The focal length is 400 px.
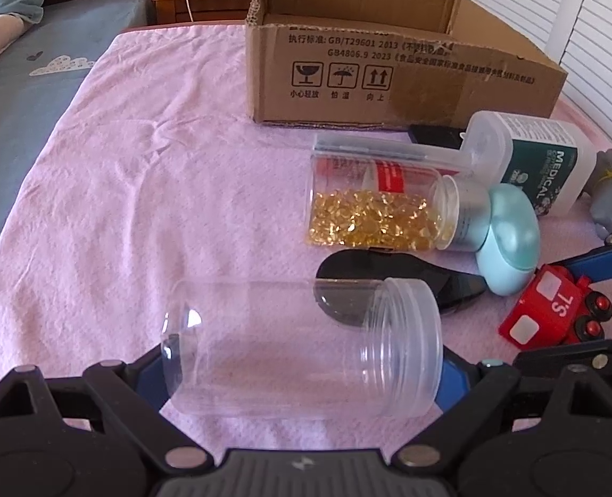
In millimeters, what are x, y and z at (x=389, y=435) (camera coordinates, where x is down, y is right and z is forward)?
(76, 34, 146)

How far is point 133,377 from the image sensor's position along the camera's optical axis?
0.327 ft

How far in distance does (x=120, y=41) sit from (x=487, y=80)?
0.392 meters

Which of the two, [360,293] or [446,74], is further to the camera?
[446,74]

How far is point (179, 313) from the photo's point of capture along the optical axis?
123mm

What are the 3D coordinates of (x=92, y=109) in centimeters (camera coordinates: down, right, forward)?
(-11.6, -17.8, 28.4)

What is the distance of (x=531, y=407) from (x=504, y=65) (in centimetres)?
25.5

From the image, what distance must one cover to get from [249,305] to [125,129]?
8.32 inches

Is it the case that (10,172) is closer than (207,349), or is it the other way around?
(207,349)

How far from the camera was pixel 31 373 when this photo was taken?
78 mm

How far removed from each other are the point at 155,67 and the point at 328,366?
13.29 inches

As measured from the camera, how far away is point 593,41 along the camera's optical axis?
0.489 m

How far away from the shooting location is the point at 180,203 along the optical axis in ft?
0.729

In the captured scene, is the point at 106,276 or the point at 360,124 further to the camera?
the point at 360,124

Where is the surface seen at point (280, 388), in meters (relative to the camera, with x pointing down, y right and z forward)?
(0.044, -0.008, 0.119)

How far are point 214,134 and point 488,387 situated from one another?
24.2 centimetres

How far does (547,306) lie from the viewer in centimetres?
16.0

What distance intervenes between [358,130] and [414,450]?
0.834 feet

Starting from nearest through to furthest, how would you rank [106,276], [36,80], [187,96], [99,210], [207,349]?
1. [207,349]
2. [106,276]
3. [99,210]
4. [187,96]
5. [36,80]

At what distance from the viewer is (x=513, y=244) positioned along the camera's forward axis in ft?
0.554

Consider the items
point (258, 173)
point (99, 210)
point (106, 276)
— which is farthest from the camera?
point (258, 173)

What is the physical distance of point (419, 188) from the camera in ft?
0.595

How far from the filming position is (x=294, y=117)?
273mm
